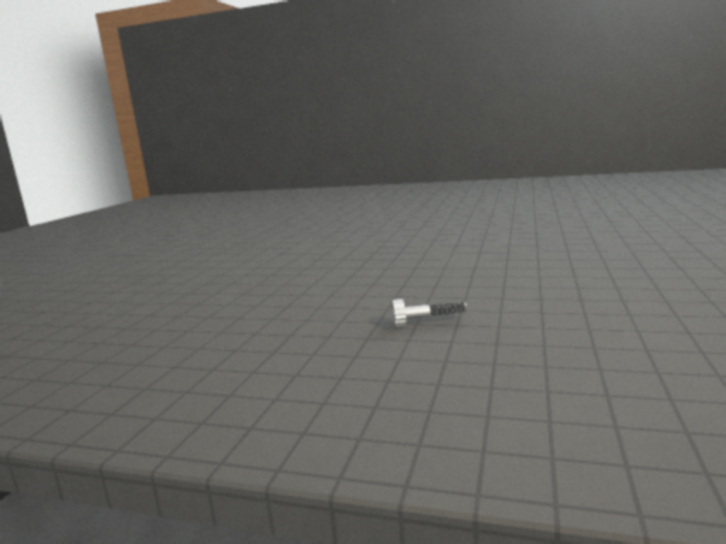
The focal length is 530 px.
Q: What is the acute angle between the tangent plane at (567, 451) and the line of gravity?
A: 90°
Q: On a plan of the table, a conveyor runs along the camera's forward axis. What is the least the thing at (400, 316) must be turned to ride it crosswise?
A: 5°
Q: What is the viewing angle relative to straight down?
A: 74°
